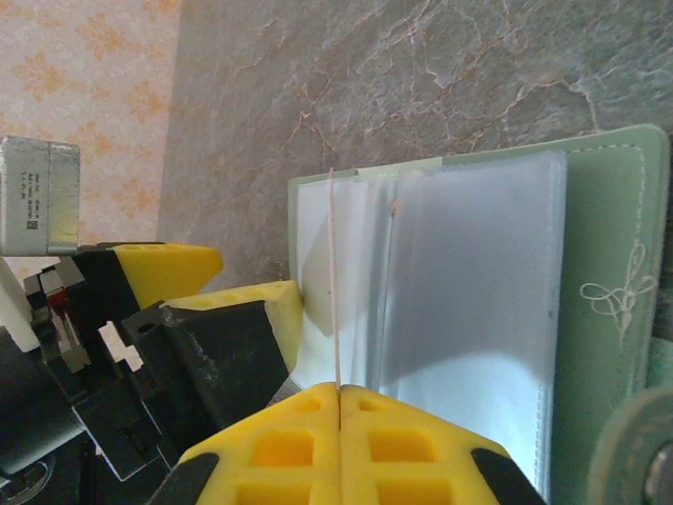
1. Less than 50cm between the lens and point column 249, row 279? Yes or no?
Yes
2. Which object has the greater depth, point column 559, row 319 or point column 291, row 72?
Point column 291, row 72
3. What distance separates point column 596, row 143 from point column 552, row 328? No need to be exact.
About 4cm
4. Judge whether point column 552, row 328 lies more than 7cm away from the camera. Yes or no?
Yes
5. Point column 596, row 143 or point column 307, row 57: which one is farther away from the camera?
Point column 307, row 57
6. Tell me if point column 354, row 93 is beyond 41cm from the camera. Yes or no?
No
